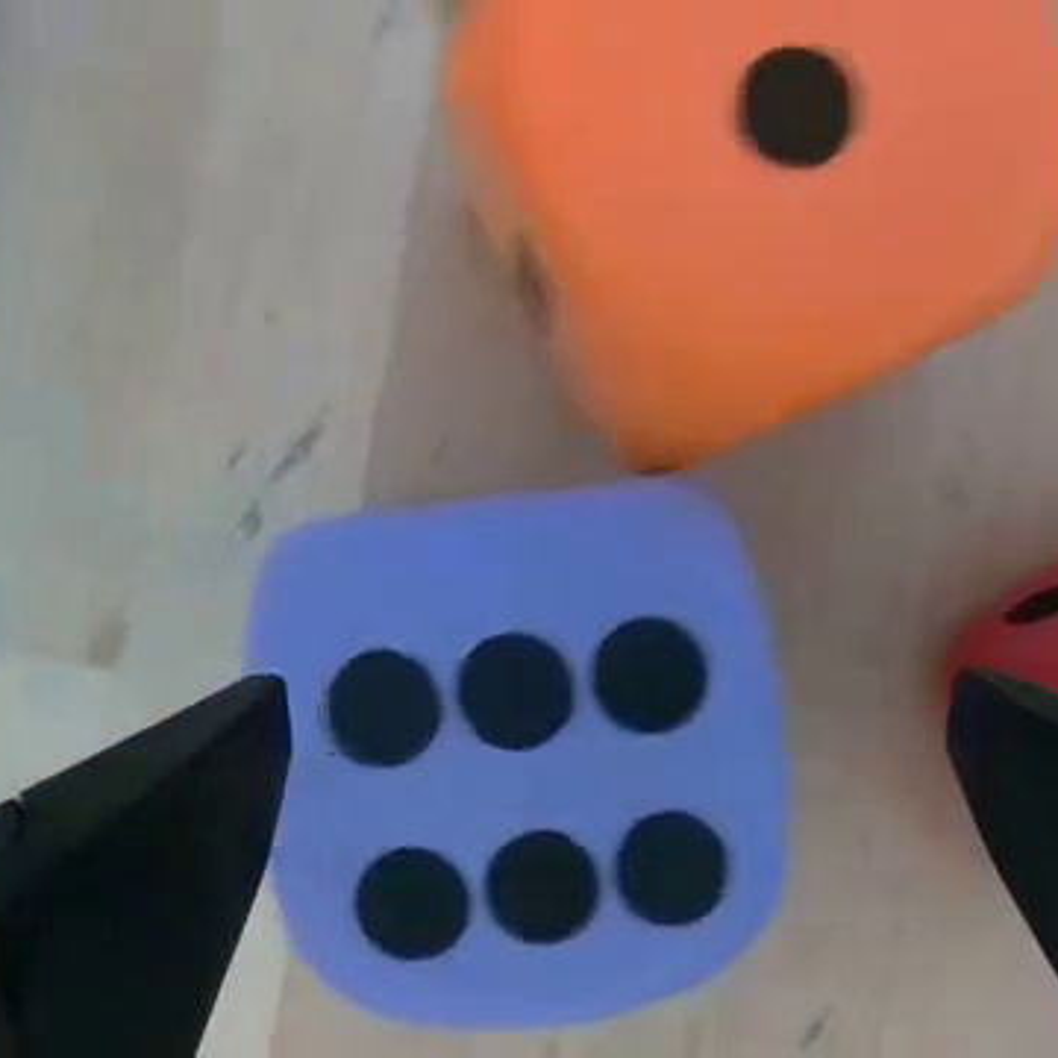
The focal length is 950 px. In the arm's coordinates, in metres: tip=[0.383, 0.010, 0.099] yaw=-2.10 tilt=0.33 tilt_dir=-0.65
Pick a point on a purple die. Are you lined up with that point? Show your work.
Purple die: at (518, 753)
Spot straight below the gripper: (600, 675)
Gap right in the image ≈ -0.011 m
Gap up in the image ≈ -0.011 m
Image right, in the arm's axes = (cos(yaw), sin(yaw)) = (cos(-2.10), sin(-2.10)) = (-0.505, -0.863)
Image up, in the arm's axes = (-sin(yaw), cos(yaw)) = (0.863, -0.505)
Move = gap right × image right + gap up × image up = -0.011 × (-0.505, -0.863) + (-0.011) × (0.863, -0.505) = (-0.004, 0.015) m
New position = tip + move = (0.383, 0.010) + (-0.004, 0.015) = (0.379, 0.025) m
Length of the move = √((-0.004)² + 0.015²) = 0.016 m
Lined up (within 0.02 m)? 0.016 < 0.02, so yes
